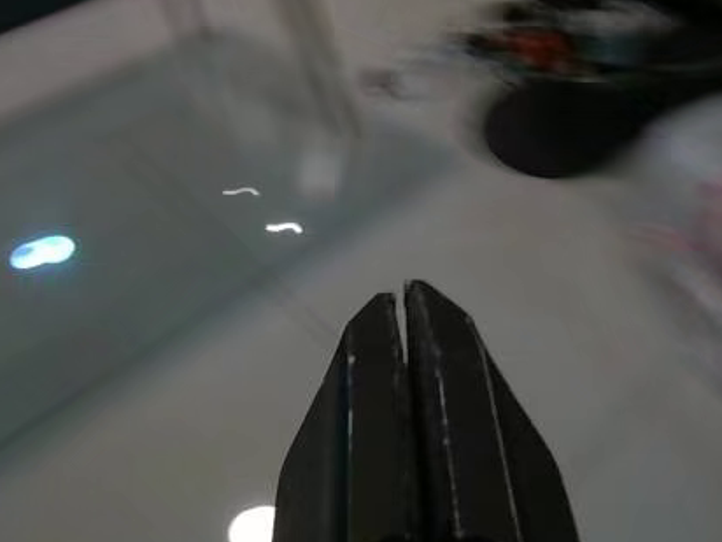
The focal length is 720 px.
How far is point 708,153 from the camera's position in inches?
37.69

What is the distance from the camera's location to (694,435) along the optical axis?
0.924 m

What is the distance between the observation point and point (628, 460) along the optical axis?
90.4cm

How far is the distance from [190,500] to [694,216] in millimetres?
753

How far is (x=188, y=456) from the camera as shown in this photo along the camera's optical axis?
0.918 meters

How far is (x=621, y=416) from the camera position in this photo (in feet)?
3.092

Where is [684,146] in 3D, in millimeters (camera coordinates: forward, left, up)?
(989, -449, 174)

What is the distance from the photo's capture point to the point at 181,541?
851mm

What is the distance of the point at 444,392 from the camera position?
0.271ft

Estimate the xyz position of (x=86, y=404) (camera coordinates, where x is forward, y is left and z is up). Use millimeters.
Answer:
(980, 377, -183)

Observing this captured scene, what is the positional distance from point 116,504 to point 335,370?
2.910 feet

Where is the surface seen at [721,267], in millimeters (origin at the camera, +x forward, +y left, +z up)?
(953, -476, 5)

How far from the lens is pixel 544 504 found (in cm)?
7.4

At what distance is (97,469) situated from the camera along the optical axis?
91.4 centimetres
